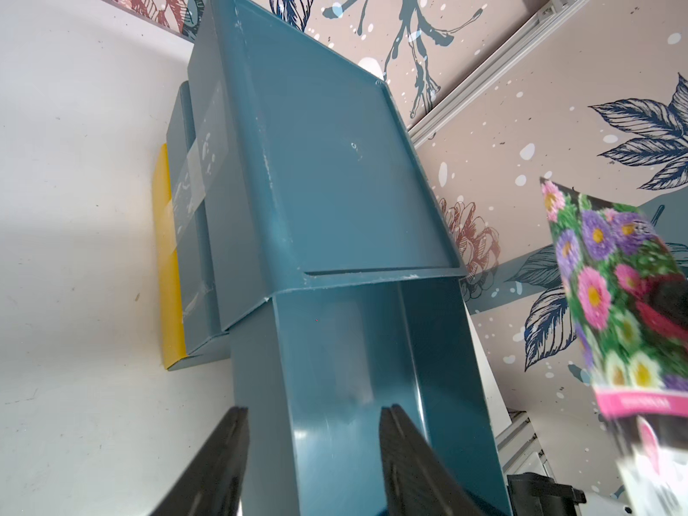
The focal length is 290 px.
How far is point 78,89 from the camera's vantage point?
0.310 meters

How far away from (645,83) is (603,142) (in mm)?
104

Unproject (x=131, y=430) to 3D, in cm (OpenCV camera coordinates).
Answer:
(-18.4, 13.9, 23.5)

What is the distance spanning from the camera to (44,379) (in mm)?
209

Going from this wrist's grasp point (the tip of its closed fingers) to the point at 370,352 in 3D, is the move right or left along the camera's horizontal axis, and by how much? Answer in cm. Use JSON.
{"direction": "right", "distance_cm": 2.9}

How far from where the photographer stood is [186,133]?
0.713ft

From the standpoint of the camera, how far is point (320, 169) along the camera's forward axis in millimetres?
182

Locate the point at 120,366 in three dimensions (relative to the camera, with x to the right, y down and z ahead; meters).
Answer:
(-0.203, 0.092, 0.245)

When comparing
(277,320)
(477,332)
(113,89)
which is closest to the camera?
(277,320)

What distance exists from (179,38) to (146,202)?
315mm

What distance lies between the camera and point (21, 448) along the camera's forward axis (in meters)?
0.190

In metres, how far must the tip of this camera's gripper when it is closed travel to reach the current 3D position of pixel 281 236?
0.075

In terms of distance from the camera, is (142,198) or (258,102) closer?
(258,102)

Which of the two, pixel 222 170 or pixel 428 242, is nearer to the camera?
pixel 222 170

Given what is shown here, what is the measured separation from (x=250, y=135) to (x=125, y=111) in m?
0.316

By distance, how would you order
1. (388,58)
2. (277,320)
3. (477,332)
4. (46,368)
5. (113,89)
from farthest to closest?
(477,332) > (388,58) > (113,89) > (46,368) > (277,320)

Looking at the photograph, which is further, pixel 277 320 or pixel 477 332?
pixel 477 332

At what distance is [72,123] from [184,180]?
21.0cm

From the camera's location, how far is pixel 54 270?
0.237m

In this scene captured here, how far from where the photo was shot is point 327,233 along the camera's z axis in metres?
0.162

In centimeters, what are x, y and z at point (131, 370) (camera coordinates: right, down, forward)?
(-19.5, 9.7, 24.9)

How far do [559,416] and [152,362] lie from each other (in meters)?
0.786

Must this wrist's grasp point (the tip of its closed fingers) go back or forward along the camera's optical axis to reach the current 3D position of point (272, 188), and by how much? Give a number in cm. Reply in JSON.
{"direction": "forward", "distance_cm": 4.9}

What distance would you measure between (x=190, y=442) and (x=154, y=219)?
223mm

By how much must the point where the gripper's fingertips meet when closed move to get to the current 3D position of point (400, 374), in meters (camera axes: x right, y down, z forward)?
(0.058, 0.047, 0.167)

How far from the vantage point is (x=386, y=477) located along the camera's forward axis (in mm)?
90

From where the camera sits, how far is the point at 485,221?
30.50 inches
